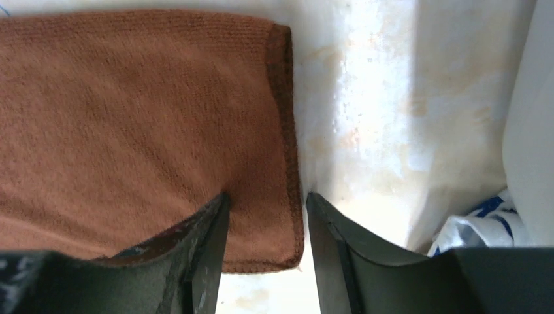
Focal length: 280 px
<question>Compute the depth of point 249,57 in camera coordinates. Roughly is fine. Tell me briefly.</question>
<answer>The depth is 113 millimeters.</answer>
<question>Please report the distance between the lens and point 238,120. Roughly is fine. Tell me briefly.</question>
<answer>The camera is 127 millimeters from point 238,120.</answer>
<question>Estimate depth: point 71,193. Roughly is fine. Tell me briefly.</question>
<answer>About 147 millimeters.</answer>
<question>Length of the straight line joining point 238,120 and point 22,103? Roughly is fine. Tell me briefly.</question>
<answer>That's roughly 97 millimeters.</answer>
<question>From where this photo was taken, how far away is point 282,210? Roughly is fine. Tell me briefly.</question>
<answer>Maybe 149 millimeters.</answer>
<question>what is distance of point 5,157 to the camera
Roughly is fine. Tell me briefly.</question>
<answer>About 137 millimeters.</answer>
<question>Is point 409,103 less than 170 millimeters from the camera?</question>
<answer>yep</answer>
